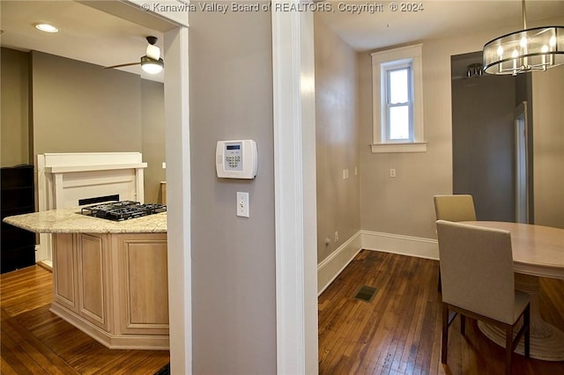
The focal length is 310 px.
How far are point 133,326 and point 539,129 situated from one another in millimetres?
4315

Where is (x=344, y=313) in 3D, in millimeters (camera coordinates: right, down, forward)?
(534, 1088, 2680)

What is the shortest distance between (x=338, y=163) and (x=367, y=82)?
1.42 m

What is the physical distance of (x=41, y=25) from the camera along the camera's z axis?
3162 millimetres

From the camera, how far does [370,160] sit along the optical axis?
4.38m

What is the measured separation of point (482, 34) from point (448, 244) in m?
2.98

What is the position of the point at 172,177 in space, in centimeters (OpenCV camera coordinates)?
(-57, -5, 162)

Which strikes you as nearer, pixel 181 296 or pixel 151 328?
pixel 181 296

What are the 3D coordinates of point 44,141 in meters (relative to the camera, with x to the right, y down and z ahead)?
(-3.12, -0.61, 4.09)

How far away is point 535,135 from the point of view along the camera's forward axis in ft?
11.1

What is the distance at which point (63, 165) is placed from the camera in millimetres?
4199

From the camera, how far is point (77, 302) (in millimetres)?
2461

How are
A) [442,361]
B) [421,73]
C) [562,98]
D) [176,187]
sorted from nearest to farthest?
[176,187]
[442,361]
[562,98]
[421,73]

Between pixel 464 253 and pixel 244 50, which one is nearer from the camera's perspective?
pixel 244 50

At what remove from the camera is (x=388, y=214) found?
4.30m

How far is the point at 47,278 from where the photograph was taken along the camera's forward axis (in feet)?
11.8

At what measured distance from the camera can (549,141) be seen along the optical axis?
3314 mm

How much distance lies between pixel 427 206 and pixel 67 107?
198 inches

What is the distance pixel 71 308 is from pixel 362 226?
11.5 feet

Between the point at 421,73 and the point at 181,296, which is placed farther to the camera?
the point at 421,73

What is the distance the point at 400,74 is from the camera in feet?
13.7

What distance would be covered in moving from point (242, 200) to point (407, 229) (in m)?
3.36

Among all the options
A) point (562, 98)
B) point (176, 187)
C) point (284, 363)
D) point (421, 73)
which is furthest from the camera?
point (421, 73)
